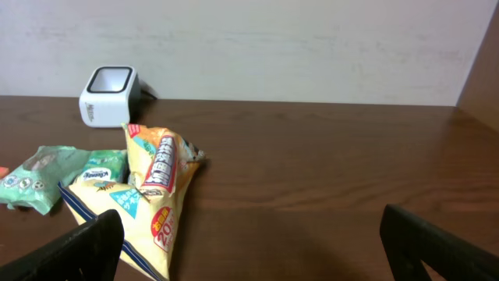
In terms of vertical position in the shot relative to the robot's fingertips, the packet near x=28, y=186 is further up.
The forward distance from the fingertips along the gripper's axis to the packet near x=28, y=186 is 167mm.
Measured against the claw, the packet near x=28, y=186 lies left.
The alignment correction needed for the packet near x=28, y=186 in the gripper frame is 254mm left and 99mm down.
